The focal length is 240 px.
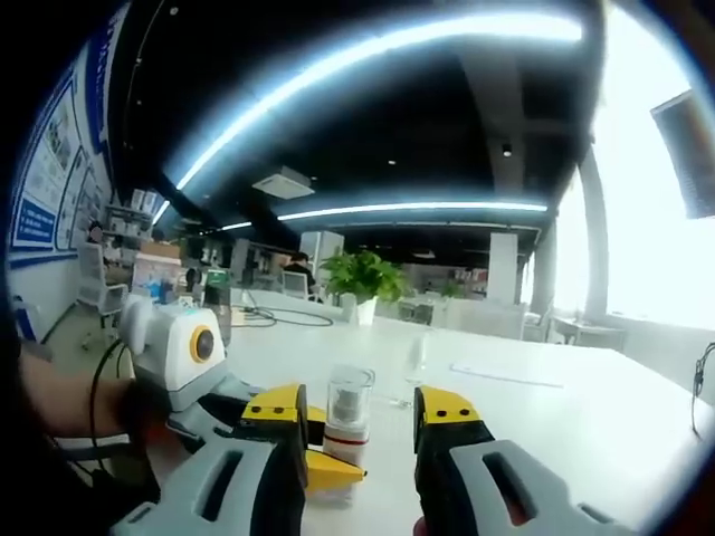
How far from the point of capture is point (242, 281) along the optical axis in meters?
5.127

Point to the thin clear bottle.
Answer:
(417,357)

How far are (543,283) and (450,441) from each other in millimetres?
4963

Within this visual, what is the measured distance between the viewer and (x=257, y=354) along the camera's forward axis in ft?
1.475

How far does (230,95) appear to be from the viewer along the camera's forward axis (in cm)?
178.7

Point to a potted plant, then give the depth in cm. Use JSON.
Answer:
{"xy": [360, 275], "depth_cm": 94.8}

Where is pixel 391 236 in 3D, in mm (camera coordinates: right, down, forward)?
(547, -916, 5417)

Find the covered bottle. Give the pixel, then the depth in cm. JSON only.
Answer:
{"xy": [346, 411], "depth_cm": 12.2}

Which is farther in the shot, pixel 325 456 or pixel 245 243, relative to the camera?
pixel 245 243

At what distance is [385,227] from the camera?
209.25 inches

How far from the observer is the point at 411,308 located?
4270 millimetres

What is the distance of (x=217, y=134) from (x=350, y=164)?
6.903 feet

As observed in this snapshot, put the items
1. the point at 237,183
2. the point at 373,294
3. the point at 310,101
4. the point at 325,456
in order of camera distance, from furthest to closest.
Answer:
the point at 237,183, the point at 310,101, the point at 373,294, the point at 325,456

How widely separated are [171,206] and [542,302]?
8474mm

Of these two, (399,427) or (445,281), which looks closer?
(399,427)

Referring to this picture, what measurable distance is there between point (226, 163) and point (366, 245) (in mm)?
3592

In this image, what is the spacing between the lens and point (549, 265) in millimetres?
3483

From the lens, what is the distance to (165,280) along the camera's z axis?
0.663 metres

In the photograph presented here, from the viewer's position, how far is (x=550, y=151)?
200.4cm

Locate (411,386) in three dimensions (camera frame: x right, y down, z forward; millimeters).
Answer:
(83, 210, 409)
